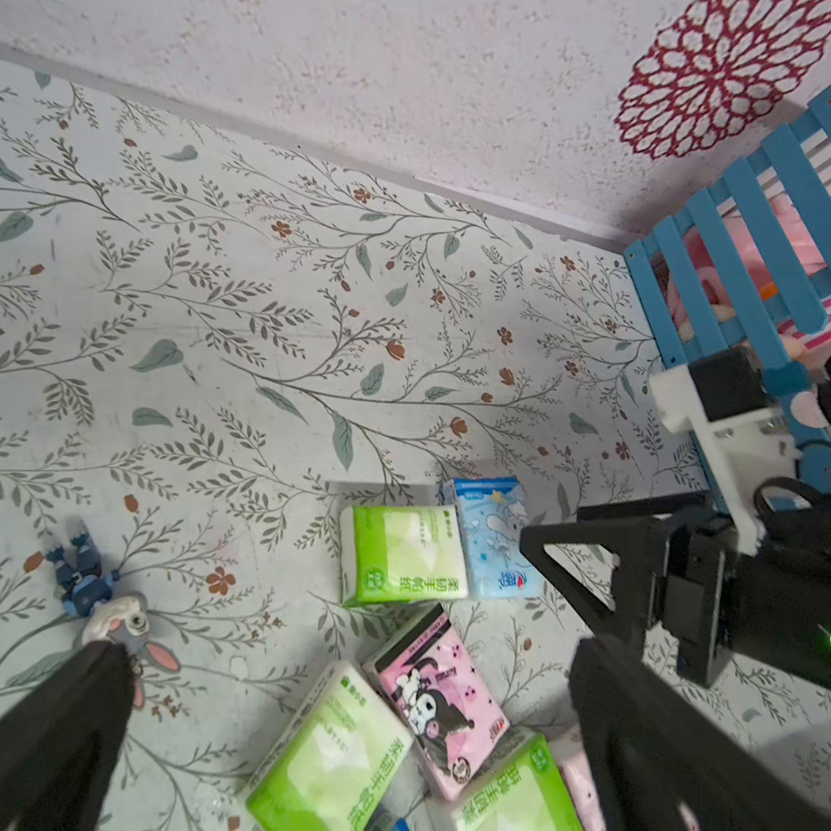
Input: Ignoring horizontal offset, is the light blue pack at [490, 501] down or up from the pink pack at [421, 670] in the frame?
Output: up
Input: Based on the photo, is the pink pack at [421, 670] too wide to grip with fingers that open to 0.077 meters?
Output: no
